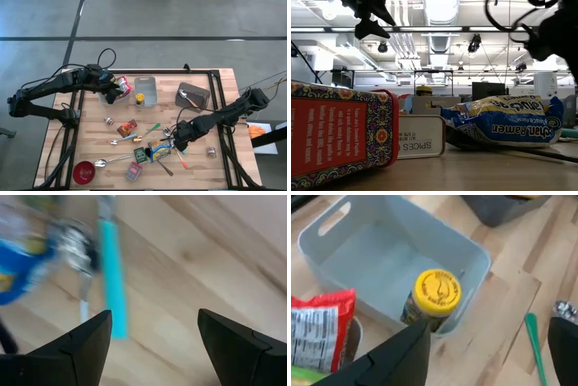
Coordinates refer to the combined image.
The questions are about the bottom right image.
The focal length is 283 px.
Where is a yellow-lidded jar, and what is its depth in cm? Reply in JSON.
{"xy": [437, 291], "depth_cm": 28.4}
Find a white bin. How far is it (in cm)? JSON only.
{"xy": [389, 251], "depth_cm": 40.8}
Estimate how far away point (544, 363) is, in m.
0.415
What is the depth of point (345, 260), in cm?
38.0
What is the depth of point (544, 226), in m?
0.554
